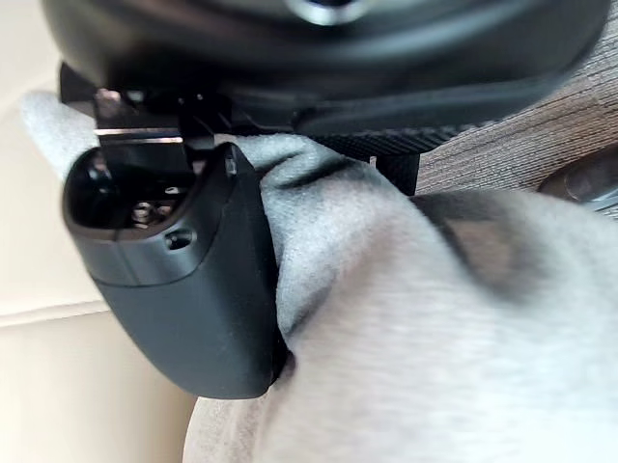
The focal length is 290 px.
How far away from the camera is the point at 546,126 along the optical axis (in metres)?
0.409

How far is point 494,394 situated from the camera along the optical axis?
4.9 centimetres

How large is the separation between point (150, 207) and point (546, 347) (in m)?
0.074

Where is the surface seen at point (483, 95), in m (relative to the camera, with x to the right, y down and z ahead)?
(0.028, -0.024, 0.049)

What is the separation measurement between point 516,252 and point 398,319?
1.18 inches

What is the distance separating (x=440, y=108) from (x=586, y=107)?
1.658 ft

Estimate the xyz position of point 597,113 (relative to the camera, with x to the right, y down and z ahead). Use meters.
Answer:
(0.376, -0.163, 0.382)

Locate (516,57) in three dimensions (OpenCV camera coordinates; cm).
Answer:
(3.0, -2.7, 4.3)

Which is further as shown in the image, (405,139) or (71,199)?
(405,139)

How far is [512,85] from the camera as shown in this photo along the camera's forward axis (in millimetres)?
48

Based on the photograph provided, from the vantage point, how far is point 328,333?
0.207 feet

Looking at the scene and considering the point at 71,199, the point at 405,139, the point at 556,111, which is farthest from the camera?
the point at 556,111

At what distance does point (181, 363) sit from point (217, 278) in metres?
0.027

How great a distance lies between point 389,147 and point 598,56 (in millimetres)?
534

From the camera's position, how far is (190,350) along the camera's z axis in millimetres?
63

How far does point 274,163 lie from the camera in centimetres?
7.4

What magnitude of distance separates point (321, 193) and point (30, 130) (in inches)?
2.72

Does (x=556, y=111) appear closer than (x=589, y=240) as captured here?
No

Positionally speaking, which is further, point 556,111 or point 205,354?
point 556,111

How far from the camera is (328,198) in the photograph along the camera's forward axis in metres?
0.068

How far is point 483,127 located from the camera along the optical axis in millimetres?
449

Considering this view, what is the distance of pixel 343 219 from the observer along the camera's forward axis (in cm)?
6.7

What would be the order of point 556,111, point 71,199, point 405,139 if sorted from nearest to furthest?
point 71,199 < point 405,139 < point 556,111
